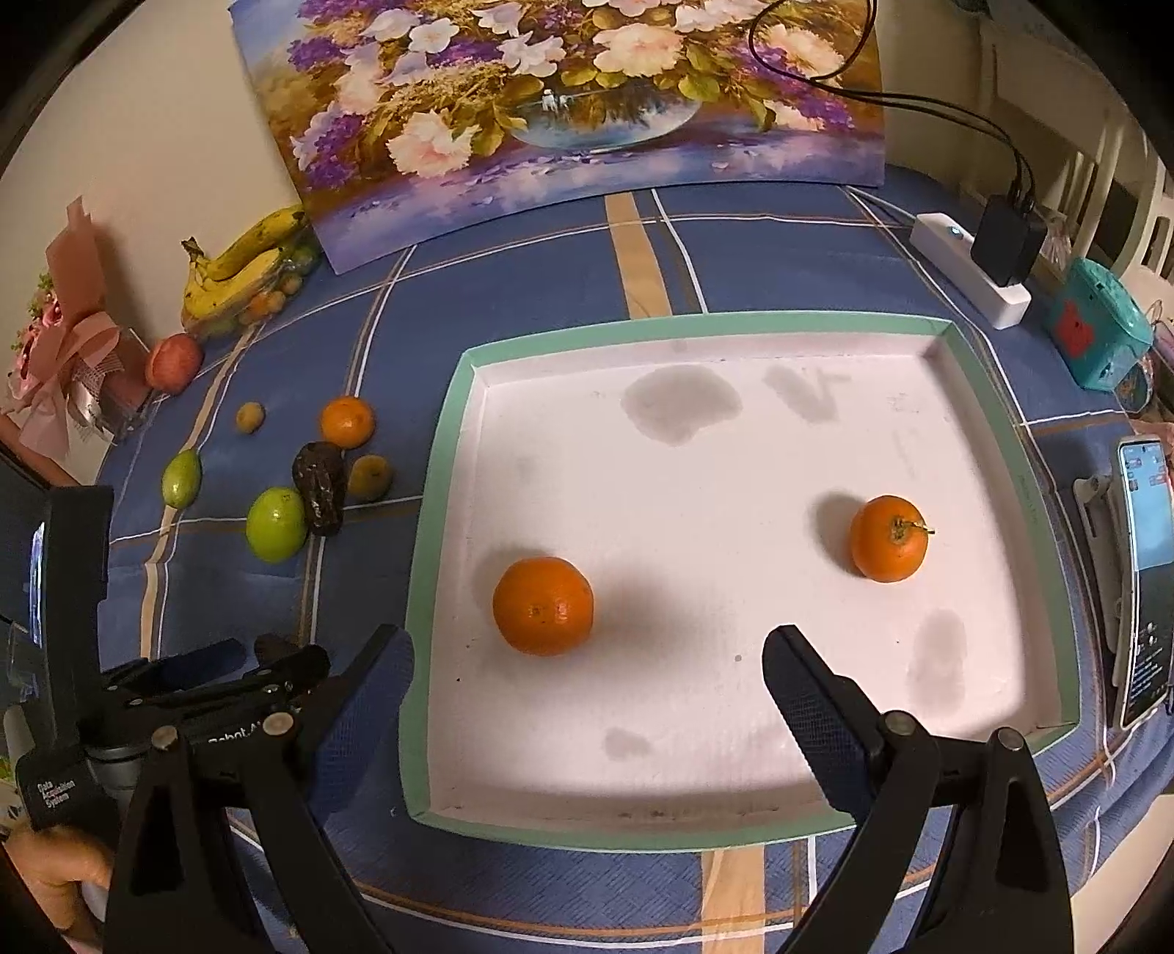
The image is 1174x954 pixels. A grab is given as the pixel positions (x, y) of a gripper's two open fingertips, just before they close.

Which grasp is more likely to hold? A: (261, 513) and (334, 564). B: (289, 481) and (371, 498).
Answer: A

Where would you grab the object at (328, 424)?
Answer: [[288, 486], [365, 508]]

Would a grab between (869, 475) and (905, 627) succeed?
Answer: Yes

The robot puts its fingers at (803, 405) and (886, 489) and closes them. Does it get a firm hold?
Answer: No

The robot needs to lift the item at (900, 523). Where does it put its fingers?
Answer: [[837, 499], [916, 601]]

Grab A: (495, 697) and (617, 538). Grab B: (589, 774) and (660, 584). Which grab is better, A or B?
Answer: A

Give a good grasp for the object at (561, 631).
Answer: [[506, 671], [598, 558]]

